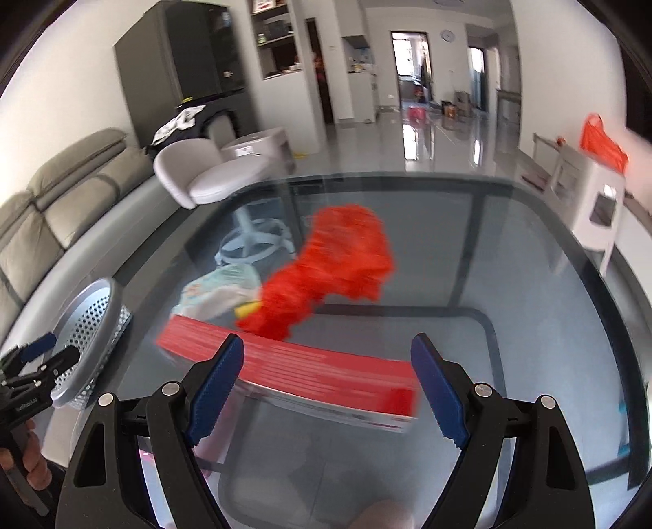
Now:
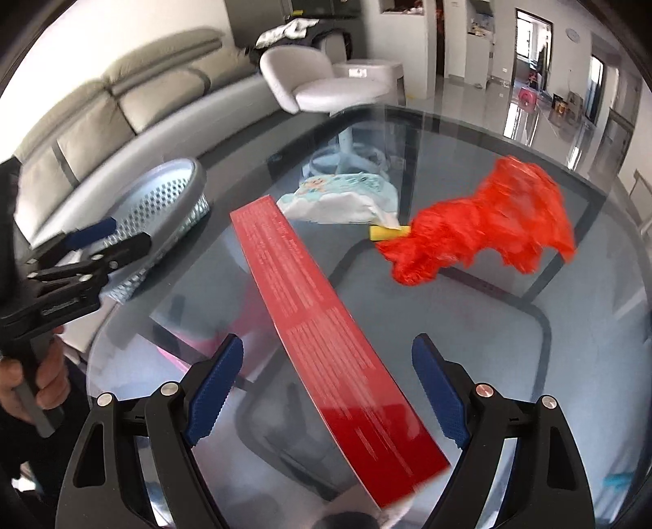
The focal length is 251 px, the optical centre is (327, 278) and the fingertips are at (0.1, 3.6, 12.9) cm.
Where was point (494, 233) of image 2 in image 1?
[314, 284]
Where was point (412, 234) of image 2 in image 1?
[261, 306]
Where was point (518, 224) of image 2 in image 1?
[327, 270]
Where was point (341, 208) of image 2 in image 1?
[217, 302]
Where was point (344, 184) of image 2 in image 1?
[213, 281]
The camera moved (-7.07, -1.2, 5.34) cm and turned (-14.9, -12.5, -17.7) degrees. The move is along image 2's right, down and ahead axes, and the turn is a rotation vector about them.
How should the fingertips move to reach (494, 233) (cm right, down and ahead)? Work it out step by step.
Match in image 1: (314, 284)
Lens distortion: too large to triangulate
Depth: about 13.5 cm
Right of the camera: about 10.9 cm
Down from the camera: about -2.9 cm
Offset = (right, down, depth) - fingertips = (10.9, -2.9, 13.5) - (0.1, 3.6, 12.9) = (10.8, -6.5, 0.6) cm
Between the fingers? no
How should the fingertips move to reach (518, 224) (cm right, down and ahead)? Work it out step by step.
Match in image 1: (327, 270)
Lens distortion: too large to triangulate
Depth: about 11.9 cm
Right of the camera: about 11.9 cm
Down from the camera: about -3.4 cm
Offset = (right, down, depth) - fingertips = (11.9, -3.4, 11.9) - (0.1, 3.6, 12.9) = (11.8, -7.0, -1.0) cm
Between the fingers? no
